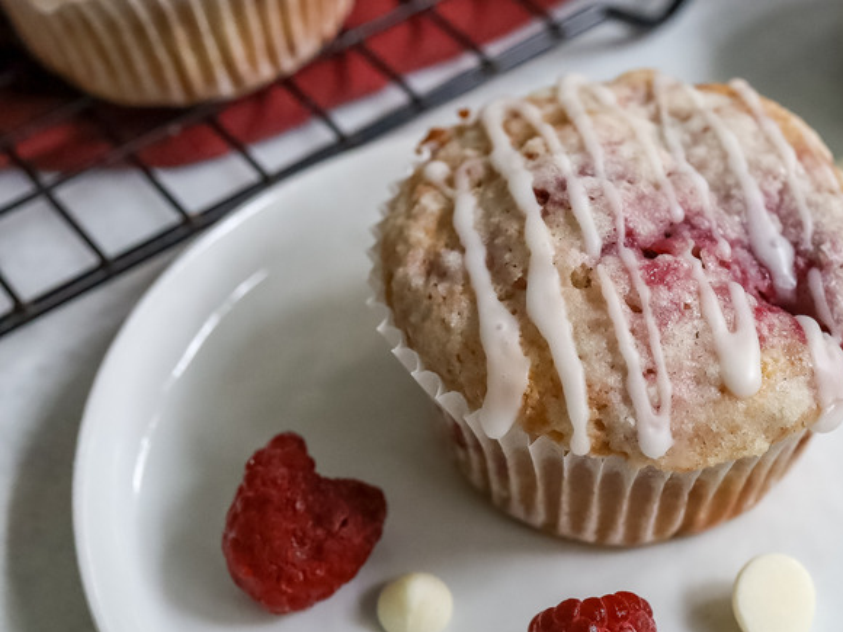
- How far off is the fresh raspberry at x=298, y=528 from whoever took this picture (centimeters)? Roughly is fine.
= 22
